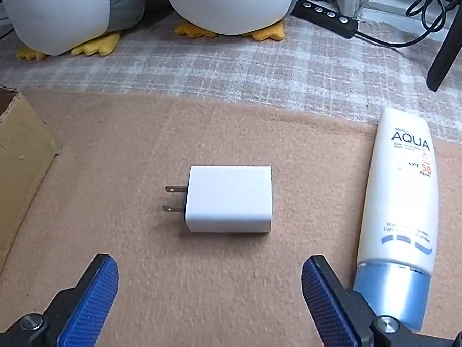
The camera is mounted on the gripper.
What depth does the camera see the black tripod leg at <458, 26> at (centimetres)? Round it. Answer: Its depth is about 17 cm.
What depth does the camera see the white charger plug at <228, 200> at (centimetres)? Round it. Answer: Its depth is about 17 cm.
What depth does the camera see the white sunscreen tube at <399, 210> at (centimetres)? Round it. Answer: Its depth is about 14 cm.
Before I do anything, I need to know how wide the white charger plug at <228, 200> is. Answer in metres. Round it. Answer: It measures about 0.05 m.
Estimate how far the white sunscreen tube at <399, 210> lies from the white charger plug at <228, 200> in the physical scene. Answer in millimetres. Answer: Estimated: 94 mm.
